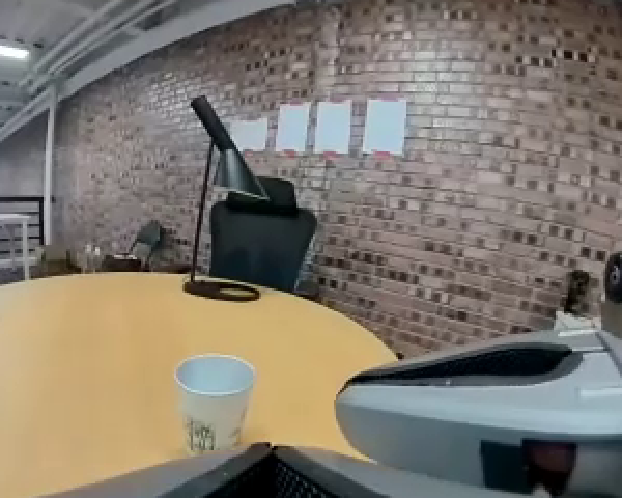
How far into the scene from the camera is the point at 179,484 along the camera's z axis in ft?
0.222

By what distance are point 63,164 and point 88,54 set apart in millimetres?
1500

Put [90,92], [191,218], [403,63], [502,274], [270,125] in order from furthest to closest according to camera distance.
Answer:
[90,92]
[191,218]
[270,125]
[403,63]
[502,274]

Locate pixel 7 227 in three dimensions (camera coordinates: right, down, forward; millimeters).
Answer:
(-3776, -415, 2911)

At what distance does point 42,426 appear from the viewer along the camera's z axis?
22.4cm

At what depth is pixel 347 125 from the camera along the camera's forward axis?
5.745ft

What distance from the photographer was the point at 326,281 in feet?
6.023

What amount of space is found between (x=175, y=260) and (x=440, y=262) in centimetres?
200.4

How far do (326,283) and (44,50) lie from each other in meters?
4.471

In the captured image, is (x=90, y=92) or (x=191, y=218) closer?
(x=191, y=218)

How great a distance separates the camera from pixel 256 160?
6.702 ft

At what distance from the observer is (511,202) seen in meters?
1.410

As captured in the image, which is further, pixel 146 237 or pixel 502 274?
pixel 146 237

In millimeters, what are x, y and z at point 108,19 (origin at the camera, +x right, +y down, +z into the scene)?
(-1764, -2209, 2265)

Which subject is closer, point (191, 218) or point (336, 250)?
point (336, 250)

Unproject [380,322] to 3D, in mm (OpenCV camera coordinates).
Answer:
(389, 399, 1693)

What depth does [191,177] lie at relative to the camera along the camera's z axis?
2340 millimetres

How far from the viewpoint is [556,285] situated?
1318 millimetres

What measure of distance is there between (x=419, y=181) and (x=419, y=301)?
61.4 cm

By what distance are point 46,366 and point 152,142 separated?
2.714m

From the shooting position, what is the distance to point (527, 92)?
4.442 ft

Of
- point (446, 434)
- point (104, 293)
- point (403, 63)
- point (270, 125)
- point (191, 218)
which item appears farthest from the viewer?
point (191, 218)

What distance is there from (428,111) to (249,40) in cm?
136.1
